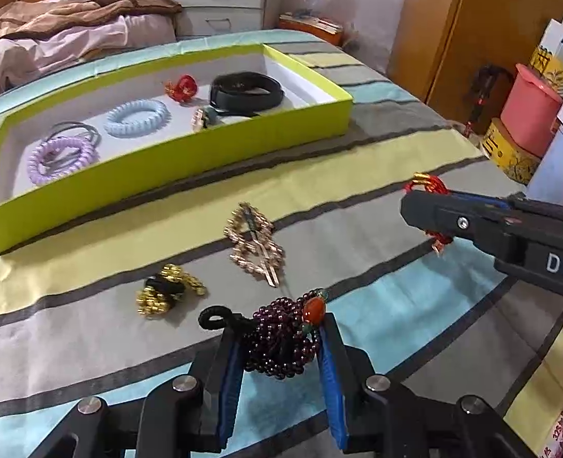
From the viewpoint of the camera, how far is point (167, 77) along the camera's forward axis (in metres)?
0.276

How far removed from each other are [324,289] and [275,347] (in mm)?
59

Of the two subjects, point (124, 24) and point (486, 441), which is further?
point (124, 24)

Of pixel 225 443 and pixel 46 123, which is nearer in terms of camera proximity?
pixel 225 443

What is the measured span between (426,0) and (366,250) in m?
1.215

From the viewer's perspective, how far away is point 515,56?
0.683m

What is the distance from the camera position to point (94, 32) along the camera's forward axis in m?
0.744

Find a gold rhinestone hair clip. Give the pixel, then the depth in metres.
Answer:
(256, 248), 0.168 metres

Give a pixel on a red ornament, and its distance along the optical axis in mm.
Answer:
(182, 88), 254 mm

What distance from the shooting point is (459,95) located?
84.1 centimetres

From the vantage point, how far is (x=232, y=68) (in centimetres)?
30.4

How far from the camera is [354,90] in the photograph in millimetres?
313

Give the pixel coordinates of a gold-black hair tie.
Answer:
[168, 295]

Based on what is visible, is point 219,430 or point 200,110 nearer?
point 219,430

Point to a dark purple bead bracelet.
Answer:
(284,344)

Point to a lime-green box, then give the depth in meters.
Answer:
[163,158], 0.175 meters

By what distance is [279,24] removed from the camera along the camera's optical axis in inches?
50.01

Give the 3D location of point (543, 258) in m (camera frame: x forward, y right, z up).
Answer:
(0.077, 0.085, -0.009)

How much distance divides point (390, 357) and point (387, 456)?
3.51 inches

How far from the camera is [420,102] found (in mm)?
317

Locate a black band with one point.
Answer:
(246,90)

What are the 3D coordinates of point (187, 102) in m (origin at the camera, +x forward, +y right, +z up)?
(0.264, -0.085, 0.115)

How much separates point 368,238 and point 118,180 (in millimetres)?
151
